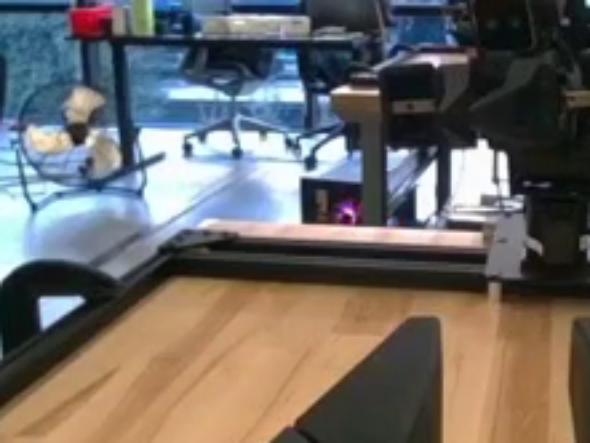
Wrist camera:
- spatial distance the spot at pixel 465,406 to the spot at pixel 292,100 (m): 3.90
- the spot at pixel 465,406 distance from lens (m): 0.58
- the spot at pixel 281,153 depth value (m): 4.84
